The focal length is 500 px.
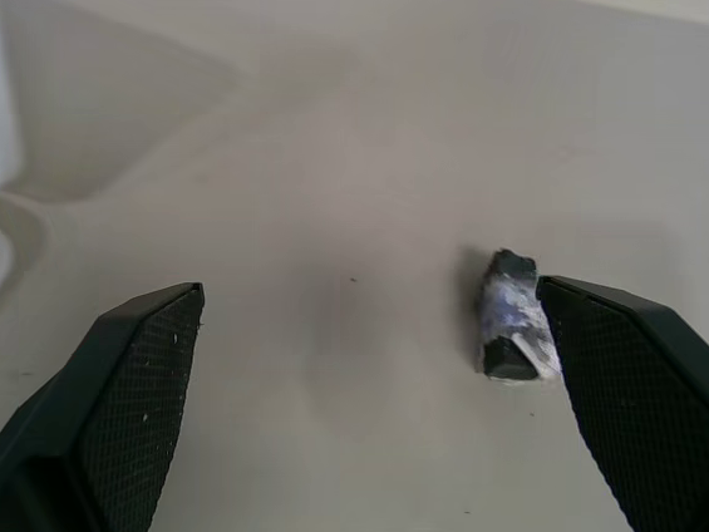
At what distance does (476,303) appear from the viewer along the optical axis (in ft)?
0.556

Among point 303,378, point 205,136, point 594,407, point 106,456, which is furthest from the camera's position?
point 205,136

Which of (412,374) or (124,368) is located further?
(412,374)

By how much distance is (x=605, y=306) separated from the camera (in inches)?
3.19

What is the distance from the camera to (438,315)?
166 millimetres

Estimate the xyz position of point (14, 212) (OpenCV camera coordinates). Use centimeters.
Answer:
(-11.5, -1.8, 16.1)

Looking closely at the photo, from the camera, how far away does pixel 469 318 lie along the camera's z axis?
0.547 ft

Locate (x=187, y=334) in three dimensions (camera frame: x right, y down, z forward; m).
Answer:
(-0.032, 0.013, 0.092)

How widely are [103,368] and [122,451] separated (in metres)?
0.011

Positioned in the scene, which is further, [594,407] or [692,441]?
[594,407]

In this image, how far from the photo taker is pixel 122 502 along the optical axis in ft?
0.208

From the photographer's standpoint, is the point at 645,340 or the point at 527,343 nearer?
the point at 645,340

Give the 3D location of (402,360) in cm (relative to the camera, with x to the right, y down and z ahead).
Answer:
(1.5, 2.9, 15.6)

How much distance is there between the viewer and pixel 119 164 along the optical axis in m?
0.178

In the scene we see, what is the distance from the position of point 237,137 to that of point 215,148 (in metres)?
0.010

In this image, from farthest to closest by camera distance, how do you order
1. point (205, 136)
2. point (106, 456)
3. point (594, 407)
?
point (205, 136)
point (594, 407)
point (106, 456)

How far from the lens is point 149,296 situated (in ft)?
0.284

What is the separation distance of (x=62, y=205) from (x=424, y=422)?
140mm

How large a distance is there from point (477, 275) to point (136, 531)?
0.133 meters

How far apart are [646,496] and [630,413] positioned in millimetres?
11

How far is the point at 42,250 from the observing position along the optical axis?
0.158m

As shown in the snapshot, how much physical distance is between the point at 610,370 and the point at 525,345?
0.232 ft

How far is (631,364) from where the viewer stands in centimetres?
7.4
